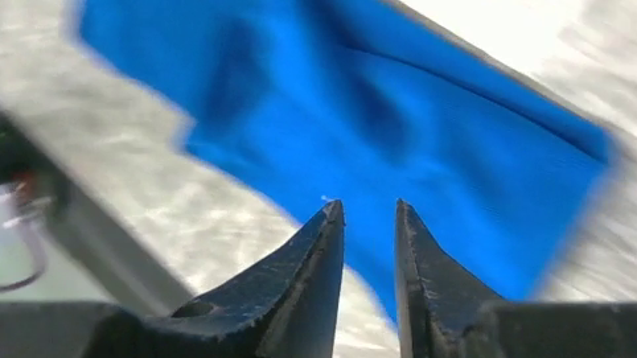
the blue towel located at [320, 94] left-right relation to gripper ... Left.
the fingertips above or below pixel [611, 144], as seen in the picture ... Below.
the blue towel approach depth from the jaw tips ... 98 millimeters.
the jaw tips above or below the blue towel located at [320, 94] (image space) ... Below.
